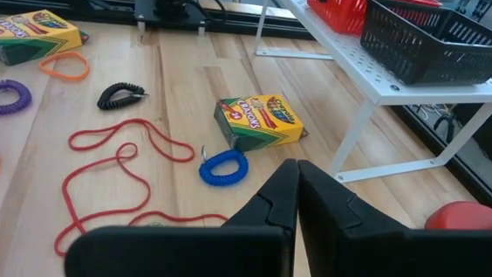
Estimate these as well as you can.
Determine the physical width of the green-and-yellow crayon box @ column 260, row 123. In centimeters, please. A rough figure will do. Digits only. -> 10
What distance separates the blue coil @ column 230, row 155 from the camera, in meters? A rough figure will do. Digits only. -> 0.33
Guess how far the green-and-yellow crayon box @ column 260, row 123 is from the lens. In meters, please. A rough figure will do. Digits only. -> 0.35
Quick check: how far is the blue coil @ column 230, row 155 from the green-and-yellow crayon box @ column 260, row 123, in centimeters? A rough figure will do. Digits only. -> 6
